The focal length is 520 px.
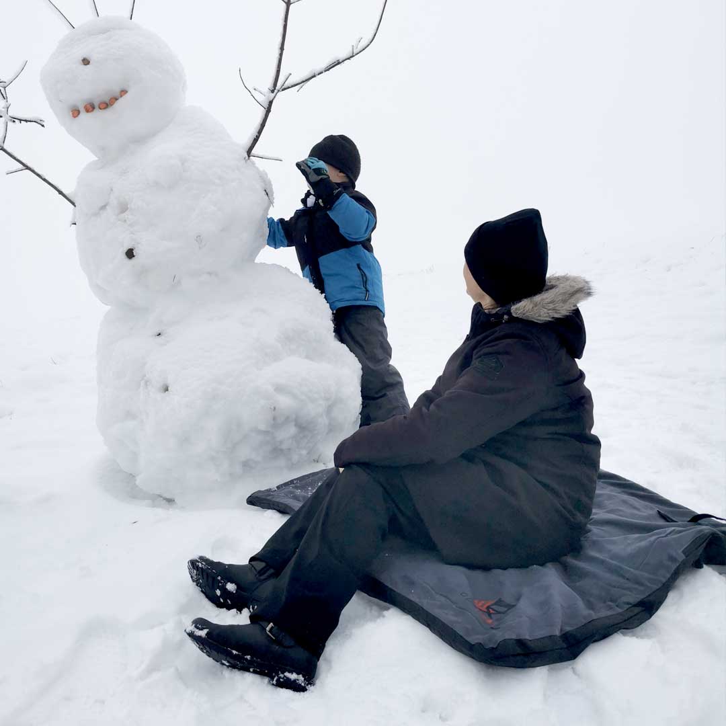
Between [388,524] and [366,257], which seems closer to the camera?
[388,524]

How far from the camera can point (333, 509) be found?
5.21ft

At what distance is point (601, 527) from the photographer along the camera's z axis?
1981 mm

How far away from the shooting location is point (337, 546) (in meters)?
1.54

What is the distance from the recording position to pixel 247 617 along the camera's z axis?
162cm

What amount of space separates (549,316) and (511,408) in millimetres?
312

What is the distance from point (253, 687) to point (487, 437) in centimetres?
95

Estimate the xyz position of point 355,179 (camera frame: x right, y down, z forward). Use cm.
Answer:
(-4, -114, 324)

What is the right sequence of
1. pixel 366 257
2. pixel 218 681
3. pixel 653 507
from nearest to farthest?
pixel 218 681, pixel 653 507, pixel 366 257

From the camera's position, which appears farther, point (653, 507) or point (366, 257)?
point (366, 257)

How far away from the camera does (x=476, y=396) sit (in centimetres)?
157

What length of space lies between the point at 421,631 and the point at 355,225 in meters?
1.98

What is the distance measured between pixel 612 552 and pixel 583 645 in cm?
46

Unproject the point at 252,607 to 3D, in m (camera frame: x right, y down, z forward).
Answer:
(-0.34, 0.74, 1.58)

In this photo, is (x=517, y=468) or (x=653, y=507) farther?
(x=653, y=507)

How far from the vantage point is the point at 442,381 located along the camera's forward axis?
1.93 m

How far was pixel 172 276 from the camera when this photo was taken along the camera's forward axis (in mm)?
2379

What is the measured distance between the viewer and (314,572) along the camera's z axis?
1.50m

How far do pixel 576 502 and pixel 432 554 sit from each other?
1.66 feet

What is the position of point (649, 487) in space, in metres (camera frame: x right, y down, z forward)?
(1.47, 0.64, 2.68)

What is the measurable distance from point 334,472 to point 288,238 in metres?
1.71

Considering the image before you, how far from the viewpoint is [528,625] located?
57.3 inches

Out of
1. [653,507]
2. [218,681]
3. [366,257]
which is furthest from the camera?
[366,257]
